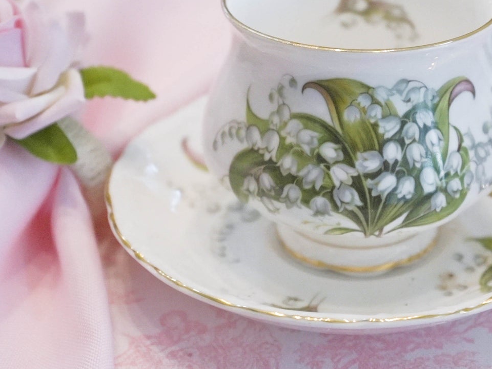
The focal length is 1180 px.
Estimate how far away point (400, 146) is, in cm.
30.9
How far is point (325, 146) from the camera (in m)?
0.308
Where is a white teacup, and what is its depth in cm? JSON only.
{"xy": [373, 96], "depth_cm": 30.8}
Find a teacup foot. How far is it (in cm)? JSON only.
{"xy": [355, 250], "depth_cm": 33.1}
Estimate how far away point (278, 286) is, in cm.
32.4
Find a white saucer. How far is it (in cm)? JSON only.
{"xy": [334, 302], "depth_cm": 31.9}
